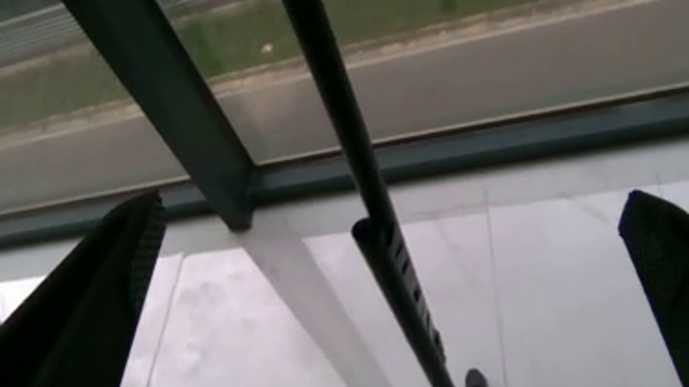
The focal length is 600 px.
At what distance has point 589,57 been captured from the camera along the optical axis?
135.5cm

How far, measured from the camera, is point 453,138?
1.51 meters

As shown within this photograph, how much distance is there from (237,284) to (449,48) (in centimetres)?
74.9

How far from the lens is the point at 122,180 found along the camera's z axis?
1.71 m

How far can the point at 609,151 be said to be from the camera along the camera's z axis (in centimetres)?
141.3

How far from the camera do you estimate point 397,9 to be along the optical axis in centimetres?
128.0

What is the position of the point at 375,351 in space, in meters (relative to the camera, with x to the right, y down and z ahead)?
(0.065, 0.334, 1.232)

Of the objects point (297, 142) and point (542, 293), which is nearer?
point (542, 293)

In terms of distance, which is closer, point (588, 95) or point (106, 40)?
point (106, 40)

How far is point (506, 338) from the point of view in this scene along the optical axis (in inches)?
46.34

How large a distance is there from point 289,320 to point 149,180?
2.100ft

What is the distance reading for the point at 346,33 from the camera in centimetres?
132.0

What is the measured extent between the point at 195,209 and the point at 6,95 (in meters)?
0.54

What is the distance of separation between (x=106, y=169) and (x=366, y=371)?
957mm

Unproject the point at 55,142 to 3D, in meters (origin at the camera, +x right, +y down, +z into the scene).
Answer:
(-0.777, -0.135, 1.598)

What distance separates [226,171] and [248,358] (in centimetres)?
46.1

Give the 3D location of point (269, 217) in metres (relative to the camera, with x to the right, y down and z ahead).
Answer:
(-0.197, 0.065, 1.571)

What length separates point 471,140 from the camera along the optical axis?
1.49 m

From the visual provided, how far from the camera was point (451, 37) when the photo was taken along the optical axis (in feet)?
4.35

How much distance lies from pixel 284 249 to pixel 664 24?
0.99 metres
